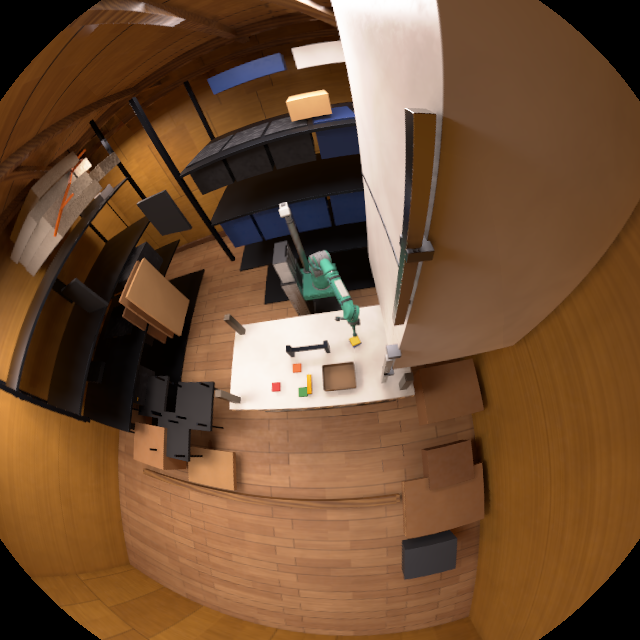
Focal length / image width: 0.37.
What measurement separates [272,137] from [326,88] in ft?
5.831

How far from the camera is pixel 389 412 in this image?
2050 millimetres

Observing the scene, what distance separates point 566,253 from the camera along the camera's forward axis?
0.414 m

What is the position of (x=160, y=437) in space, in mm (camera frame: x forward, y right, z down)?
(1775, -1620, 1193)

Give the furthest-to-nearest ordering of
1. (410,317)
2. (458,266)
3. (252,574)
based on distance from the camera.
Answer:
(252,574), (410,317), (458,266)

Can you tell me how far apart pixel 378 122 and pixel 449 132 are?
415 millimetres

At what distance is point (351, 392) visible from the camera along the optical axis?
1.507m

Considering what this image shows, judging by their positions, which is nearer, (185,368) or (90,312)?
(90,312)

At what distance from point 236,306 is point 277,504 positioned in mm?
2453

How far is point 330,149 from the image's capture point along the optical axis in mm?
1348

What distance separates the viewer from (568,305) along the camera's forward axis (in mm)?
653

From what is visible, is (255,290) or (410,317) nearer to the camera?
(410,317)

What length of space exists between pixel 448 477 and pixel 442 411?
58.7cm

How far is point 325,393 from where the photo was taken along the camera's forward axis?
153.9cm

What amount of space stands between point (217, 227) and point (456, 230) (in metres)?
4.179

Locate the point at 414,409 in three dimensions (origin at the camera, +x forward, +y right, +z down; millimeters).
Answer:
(2009, 908, 860)

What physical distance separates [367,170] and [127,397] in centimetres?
281.2

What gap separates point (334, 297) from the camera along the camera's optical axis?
8.083 ft

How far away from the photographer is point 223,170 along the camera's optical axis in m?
1.406

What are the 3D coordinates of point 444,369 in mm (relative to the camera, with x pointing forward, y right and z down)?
(1678, 1007, 400)

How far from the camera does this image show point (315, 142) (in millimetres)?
2528

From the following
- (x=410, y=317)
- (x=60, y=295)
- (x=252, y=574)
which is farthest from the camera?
(x=60, y=295)
